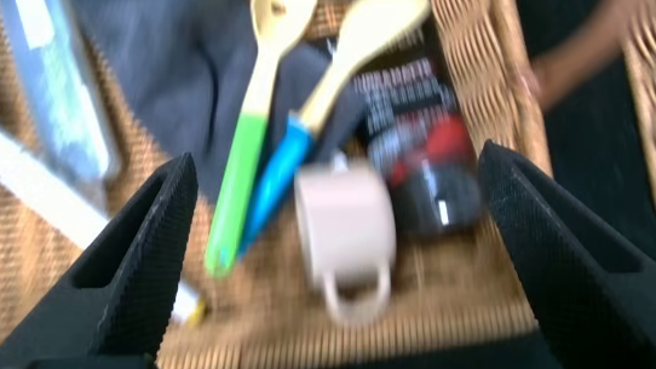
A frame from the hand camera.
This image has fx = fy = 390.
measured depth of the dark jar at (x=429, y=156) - 7.3 inches.
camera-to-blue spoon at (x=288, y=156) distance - 7.6 inches.
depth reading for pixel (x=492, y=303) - 6.8 inches.
